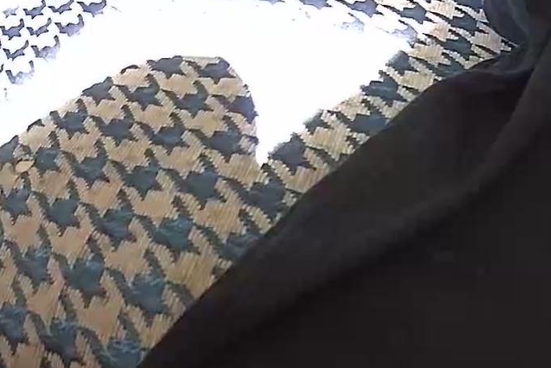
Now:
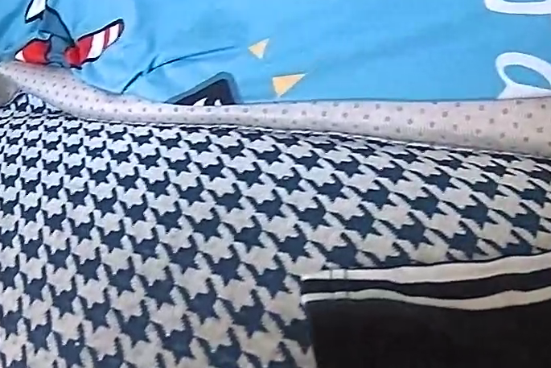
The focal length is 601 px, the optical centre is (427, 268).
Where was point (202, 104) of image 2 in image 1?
out of view
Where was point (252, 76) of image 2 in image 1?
out of view
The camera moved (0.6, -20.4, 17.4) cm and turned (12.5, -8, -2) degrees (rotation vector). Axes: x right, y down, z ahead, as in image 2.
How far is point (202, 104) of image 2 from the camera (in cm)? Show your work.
Match in image 1: out of view, so can't triangulate
Estimated depth: about 34.9 cm
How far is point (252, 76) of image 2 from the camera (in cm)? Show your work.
Match in image 1: out of view, so can't triangulate
Estimated depth: about 34.7 cm
